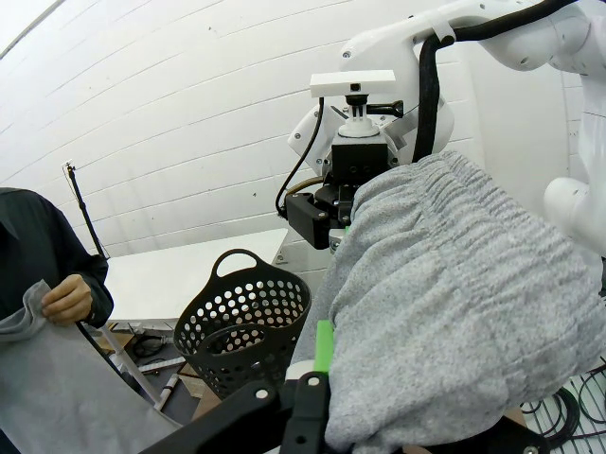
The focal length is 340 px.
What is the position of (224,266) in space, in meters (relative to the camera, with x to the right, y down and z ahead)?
(-0.268, 0.122, 1.169)

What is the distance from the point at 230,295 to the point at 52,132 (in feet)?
6.404

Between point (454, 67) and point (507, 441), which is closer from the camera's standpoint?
point (507, 441)

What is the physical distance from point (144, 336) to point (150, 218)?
941 mm

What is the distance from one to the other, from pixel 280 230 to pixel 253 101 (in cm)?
66.2

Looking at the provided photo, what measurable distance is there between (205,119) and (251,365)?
4.713ft

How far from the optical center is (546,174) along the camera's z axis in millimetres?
1465

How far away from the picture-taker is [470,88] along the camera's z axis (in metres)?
1.395

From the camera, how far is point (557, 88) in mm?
1293

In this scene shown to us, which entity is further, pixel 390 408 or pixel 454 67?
pixel 454 67

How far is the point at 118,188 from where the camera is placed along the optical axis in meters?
1.805

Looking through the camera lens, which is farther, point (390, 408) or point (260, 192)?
point (260, 192)

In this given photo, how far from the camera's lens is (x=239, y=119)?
62.68 inches

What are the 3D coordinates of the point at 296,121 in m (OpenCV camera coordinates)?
(-0.023, -0.520, 1.566)

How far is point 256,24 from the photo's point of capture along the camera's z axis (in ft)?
4.646

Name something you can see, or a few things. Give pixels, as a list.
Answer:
- waistband (445, 285)

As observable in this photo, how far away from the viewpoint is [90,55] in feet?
4.986

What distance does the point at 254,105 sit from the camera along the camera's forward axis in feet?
5.122
